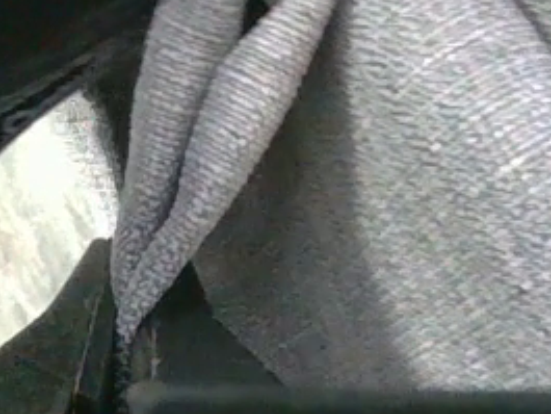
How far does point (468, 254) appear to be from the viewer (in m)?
0.11

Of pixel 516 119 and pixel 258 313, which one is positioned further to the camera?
pixel 258 313

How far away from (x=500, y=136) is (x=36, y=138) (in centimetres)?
14.2

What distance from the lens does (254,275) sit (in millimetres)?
136

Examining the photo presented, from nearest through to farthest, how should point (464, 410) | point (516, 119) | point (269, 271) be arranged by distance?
point (464, 410), point (516, 119), point (269, 271)

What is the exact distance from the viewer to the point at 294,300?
0.13 m

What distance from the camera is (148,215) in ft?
0.37

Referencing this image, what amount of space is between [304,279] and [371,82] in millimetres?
33

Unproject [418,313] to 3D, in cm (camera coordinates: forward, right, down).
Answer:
(11.6, 1.7, 1.3)

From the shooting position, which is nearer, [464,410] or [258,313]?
[464,410]

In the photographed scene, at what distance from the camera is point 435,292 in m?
0.11

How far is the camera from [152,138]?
0.11 metres

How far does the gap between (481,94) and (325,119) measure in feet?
0.07

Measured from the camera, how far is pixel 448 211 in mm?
109

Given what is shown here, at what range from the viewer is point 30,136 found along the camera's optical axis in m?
0.22

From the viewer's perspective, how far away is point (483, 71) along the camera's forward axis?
0.341 ft

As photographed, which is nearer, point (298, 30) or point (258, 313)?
point (298, 30)

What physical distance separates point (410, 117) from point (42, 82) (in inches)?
1.75

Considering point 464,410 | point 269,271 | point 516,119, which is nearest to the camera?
point 464,410

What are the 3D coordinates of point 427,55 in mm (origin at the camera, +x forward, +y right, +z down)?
(106, 17, -18)

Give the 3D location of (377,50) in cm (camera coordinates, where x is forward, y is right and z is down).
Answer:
(10.8, 1.2, -1.9)
